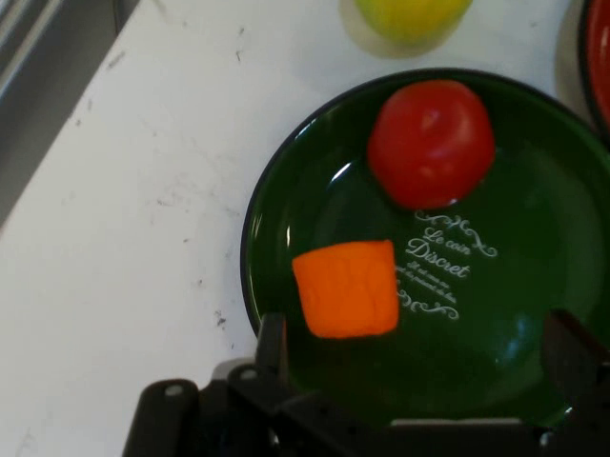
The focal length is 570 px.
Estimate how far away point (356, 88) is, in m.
0.361
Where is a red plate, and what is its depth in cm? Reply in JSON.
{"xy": [594, 51], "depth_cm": 33.0}
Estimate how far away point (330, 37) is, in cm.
40.8
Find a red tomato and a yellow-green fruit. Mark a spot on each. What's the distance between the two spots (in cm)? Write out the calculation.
Red tomato: at (431, 143), depth ≈ 31.0 cm
Yellow-green fruit: at (405, 21), depth ≈ 34.6 cm
Offset across the image ≈ 7.8 cm
Depth offset = 34.6 - 31.0 = 3.6 cm
Distance = √(offset across the image² + depth offset²) = √(7.8² + 3.6²) = 8.6 cm
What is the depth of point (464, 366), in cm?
33.4
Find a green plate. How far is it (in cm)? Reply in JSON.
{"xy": [526, 238], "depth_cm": 34.2}
